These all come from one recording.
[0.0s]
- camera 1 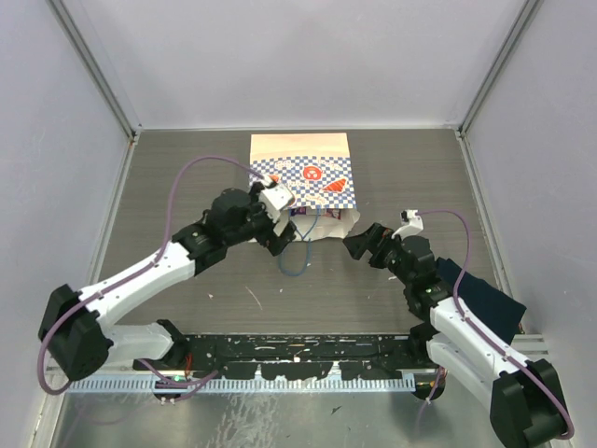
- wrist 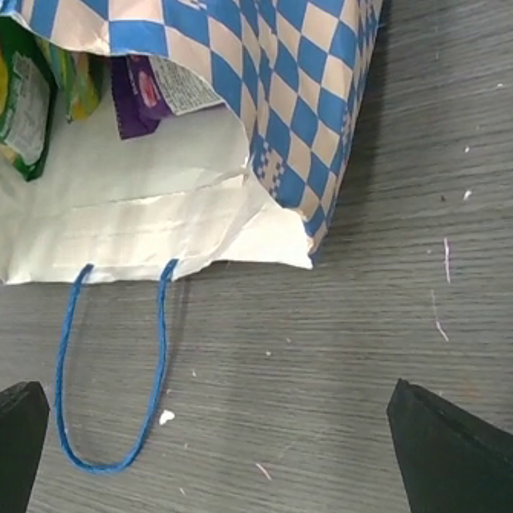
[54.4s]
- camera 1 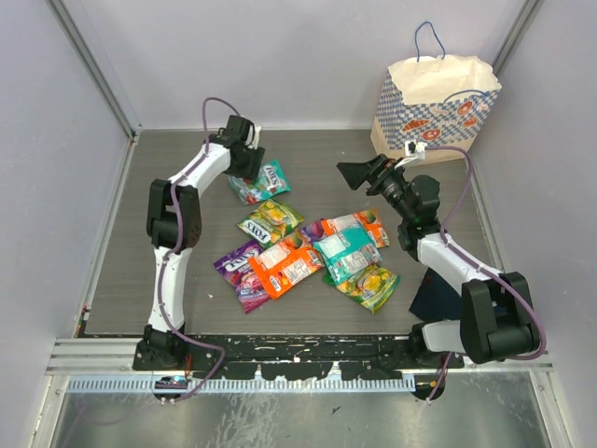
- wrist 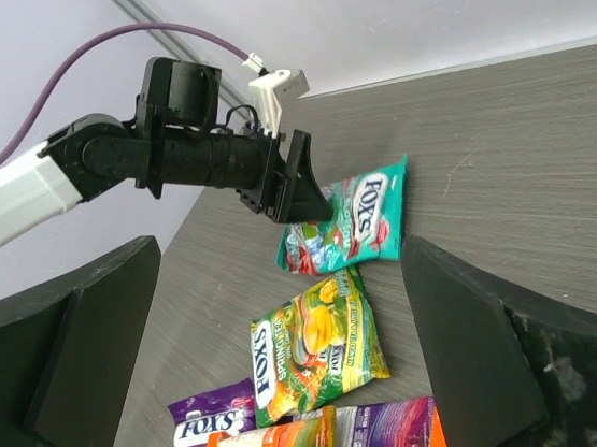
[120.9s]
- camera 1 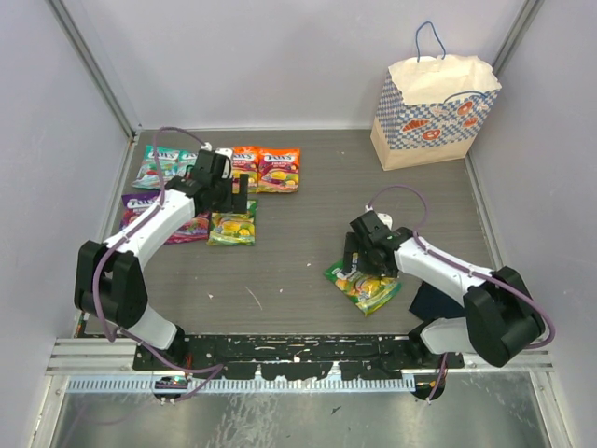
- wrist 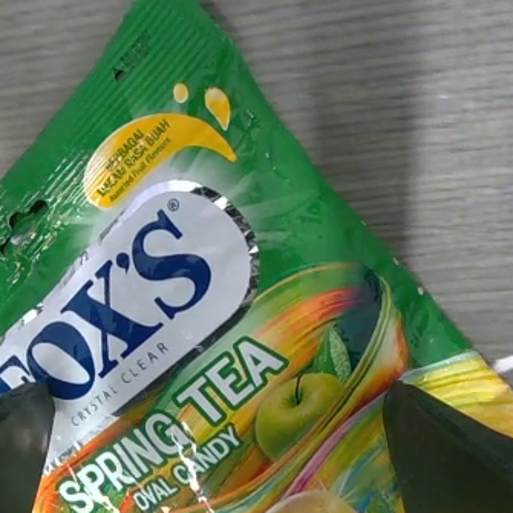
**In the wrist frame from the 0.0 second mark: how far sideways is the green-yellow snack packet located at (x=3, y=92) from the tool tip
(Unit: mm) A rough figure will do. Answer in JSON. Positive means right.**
{"right_mm": -133}

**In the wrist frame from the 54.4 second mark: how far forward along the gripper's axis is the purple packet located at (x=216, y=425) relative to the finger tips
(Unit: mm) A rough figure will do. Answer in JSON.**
{"estimate_mm": 12}

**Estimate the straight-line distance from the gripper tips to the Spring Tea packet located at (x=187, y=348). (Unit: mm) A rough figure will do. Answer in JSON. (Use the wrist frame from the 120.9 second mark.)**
{"estimate_mm": 22}

